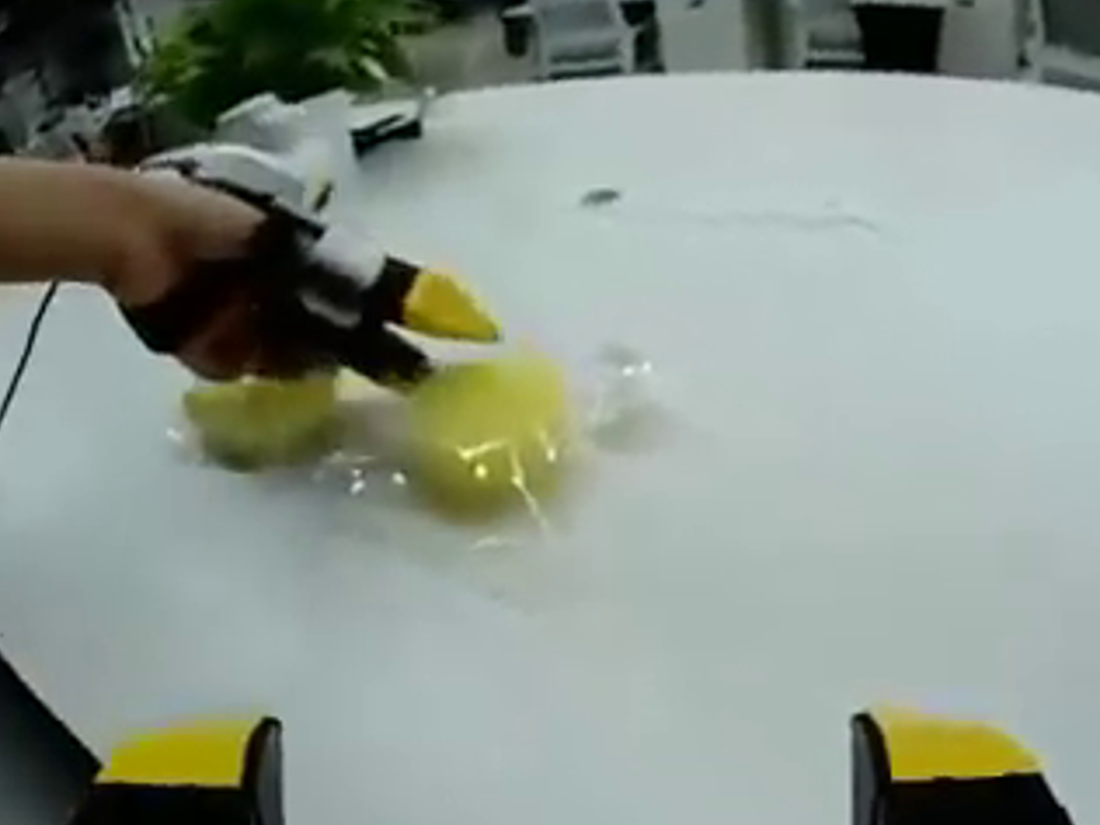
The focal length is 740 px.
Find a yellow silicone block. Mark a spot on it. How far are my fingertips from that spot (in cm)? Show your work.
Where the fingertips would meet: pixel (625, 703), depth ≈ 12.8 cm
Yellow silicone block: pixel (492, 422), depth ≈ 33.9 cm
Ahead = object depth - fingertip depth = 33.9 - 12.8 = 21.1 cm
Right of the fingertips ≈ -4.4 cm
Down from the fingertips ≈ -4.6 cm
Straight-line distance = √(ahead² + right² + down²) = √(21.1² + (-4.4)² + (-4.6)²) = 22.0 cm
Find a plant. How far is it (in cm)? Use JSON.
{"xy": [297, 29], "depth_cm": 75.7}
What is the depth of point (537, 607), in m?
0.291
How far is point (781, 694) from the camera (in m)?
0.236
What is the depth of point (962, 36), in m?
2.353
